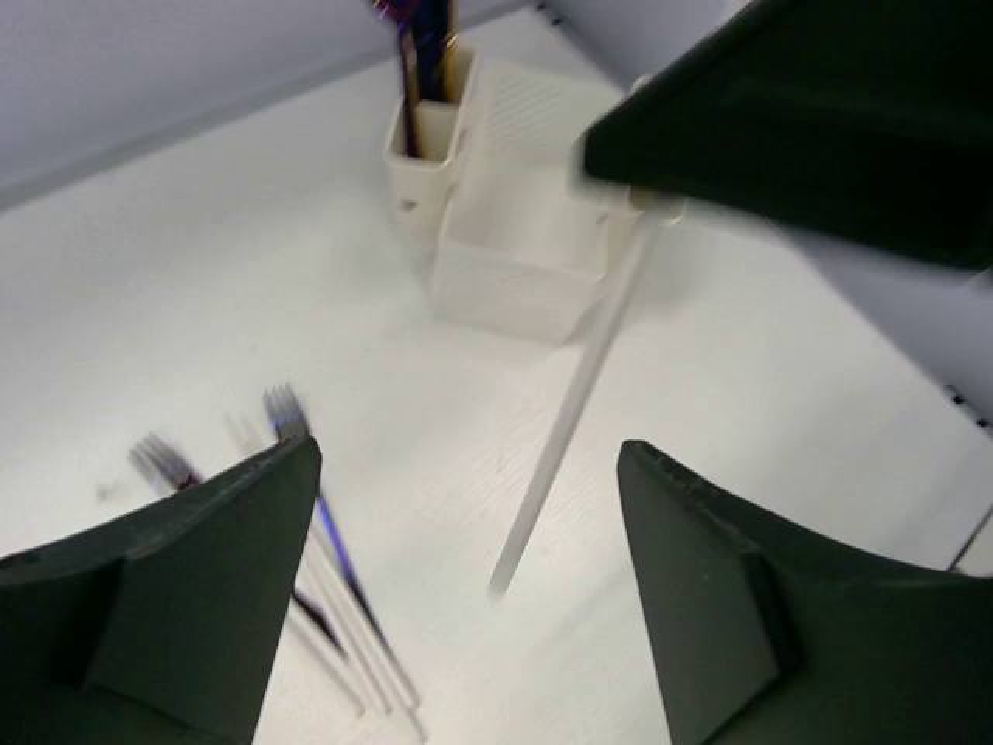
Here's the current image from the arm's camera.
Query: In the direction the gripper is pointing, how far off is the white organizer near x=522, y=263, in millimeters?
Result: 249 millimeters
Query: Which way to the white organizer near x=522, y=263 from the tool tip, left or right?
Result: right
